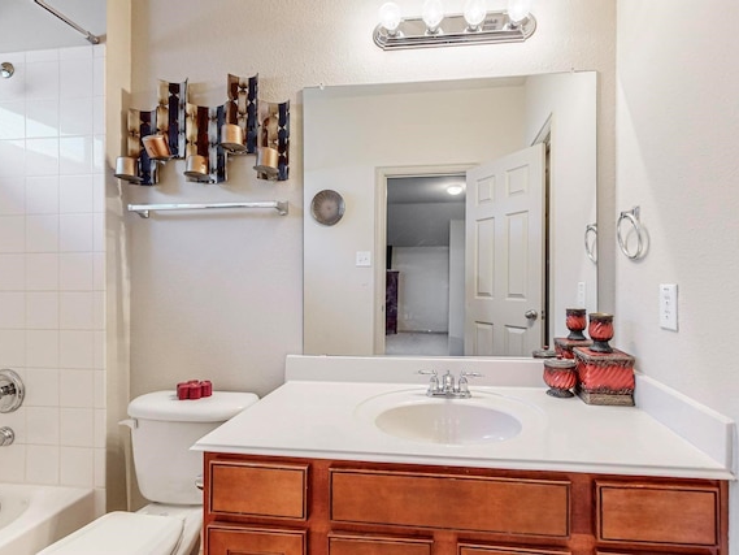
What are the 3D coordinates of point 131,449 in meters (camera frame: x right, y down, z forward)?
(-0.92, 0.66, 1.68)

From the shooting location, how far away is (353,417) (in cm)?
123

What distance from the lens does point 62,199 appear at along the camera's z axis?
1.63m

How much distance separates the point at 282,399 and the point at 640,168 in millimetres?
1279

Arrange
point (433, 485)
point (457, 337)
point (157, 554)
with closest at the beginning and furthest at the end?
point (433, 485) < point (157, 554) < point (457, 337)

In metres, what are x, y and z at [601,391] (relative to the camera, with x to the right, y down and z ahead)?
(0.68, 0.33, 1.32)

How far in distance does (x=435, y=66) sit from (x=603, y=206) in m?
0.76

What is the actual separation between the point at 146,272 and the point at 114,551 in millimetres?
948

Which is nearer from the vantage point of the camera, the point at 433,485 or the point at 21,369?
the point at 433,485

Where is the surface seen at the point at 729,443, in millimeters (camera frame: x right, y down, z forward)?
(713, 330, 903)

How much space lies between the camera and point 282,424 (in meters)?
1.16

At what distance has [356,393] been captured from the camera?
1470 mm

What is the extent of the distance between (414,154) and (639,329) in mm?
907

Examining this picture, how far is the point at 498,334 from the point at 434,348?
0.75ft

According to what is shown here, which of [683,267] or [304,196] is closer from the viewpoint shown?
[683,267]

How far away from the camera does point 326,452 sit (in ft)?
3.33

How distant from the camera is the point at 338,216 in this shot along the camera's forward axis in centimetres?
163

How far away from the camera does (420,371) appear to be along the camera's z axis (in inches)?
62.2

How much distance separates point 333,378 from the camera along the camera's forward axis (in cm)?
161

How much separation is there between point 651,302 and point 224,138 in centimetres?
145

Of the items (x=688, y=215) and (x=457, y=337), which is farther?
(x=457, y=337)

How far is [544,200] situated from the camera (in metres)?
1.56

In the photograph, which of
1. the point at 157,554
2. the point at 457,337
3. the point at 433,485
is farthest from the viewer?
the point at 457,337
